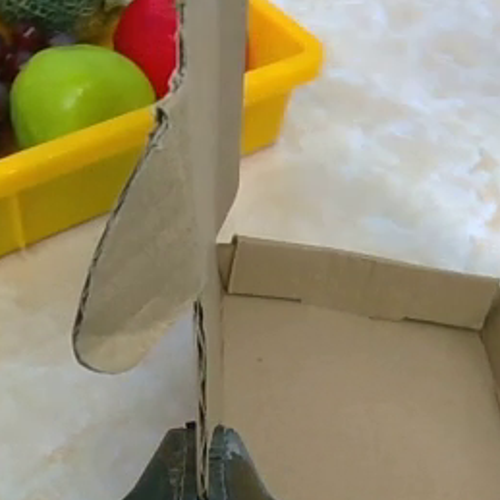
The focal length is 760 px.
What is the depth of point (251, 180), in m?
0.421
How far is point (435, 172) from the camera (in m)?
0.442
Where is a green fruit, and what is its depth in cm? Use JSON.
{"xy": [72, 89], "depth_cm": 35.2}
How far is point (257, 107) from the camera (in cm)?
39.6
